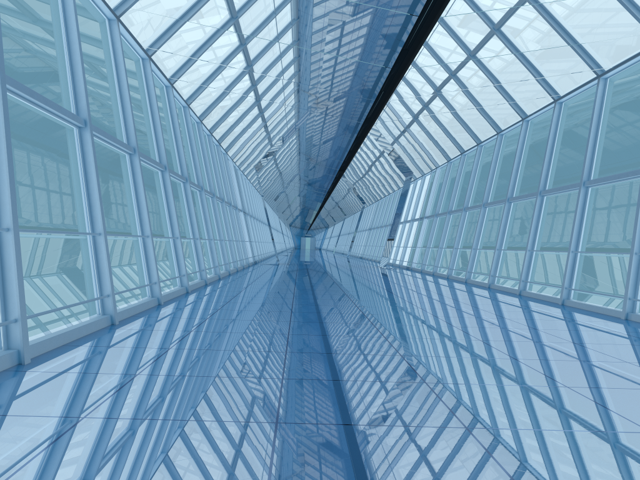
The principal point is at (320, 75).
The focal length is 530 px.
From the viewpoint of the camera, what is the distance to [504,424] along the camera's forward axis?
2.89 meters

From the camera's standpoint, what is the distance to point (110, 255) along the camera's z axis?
76.3 ft

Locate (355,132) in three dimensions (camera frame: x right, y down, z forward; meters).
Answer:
(0.88, 1.43, 13.12)

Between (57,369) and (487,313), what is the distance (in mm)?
6285

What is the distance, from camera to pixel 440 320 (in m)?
6.98

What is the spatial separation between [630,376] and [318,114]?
853cm

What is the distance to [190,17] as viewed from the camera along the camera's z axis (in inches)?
322

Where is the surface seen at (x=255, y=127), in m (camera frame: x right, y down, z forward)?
(-1.90, 1.55, 15.51)

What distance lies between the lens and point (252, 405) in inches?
121

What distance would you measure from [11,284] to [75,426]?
1813mm

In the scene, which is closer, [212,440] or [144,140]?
[212,440]

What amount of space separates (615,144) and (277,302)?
35.0 metres

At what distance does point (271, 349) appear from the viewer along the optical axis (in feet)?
15.6

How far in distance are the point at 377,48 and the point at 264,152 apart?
12947 millimetres

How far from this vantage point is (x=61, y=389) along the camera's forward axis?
326cm

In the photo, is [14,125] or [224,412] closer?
[224,412]

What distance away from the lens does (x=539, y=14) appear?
6.82 meters

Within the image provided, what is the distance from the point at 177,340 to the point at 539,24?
5.83 m

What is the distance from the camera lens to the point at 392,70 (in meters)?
8.70

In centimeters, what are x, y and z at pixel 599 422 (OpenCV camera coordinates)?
(158, 196, 298)

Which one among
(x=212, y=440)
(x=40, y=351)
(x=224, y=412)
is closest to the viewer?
(x=212, y=440)

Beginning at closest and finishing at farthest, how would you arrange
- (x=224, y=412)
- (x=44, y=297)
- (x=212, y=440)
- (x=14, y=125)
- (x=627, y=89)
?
(x=212, y=440) → (x=224, y=412) → (x=44, y=297) → (x=14, y=125) → (x=627, y=89)

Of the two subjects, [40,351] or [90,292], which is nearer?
[40,351]
